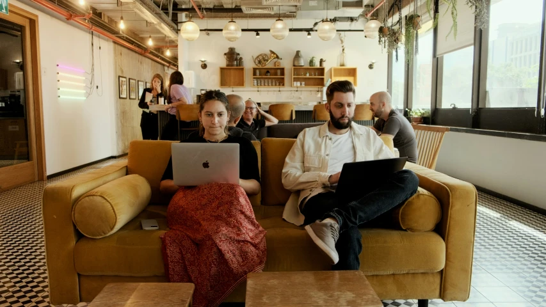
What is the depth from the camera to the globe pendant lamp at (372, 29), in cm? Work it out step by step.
Opposite edges: (372, 18), (372, 38)
Actual size parallel to the image plane ≈ 34.0 cm
Apparent size = 38 − 18 = 20 px
Focal length ≈ 390 px
Distance from the camera = focal length × actual size / apparent size = 390 × 34.0 / 20 = 663.0 cm
